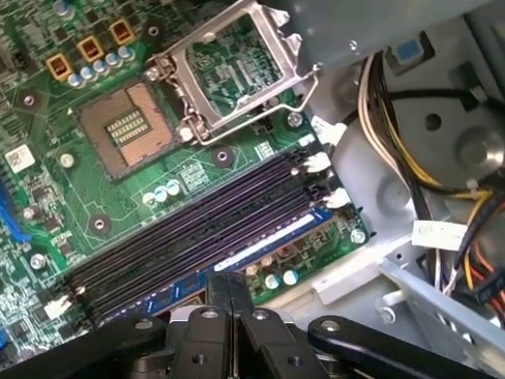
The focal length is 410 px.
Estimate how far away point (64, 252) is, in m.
0.22
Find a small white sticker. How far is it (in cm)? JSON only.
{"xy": [443, 236], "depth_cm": 19.6}
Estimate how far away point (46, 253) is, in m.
0.22
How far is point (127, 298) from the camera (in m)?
0.22
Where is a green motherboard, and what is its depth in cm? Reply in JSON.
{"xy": [87, 151], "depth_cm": 21.7}
